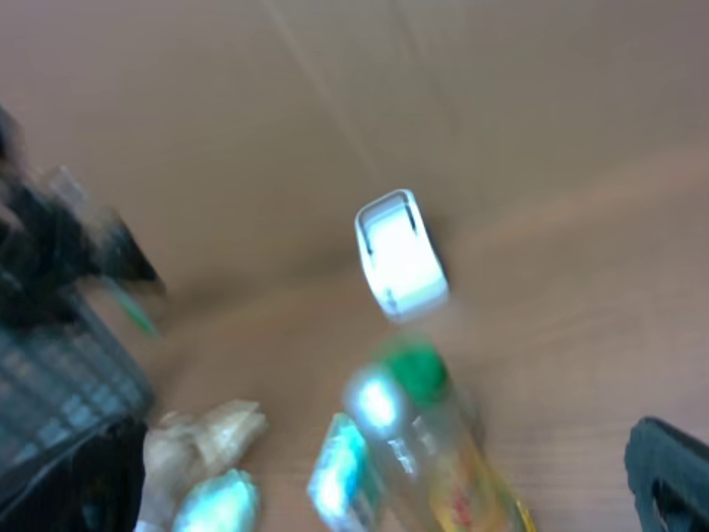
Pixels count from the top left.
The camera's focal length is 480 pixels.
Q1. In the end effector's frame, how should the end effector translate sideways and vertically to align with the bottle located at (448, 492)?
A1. 2.4 centimetres right; 13.7 centimetres down

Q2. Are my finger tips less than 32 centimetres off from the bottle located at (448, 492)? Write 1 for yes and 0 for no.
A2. 1

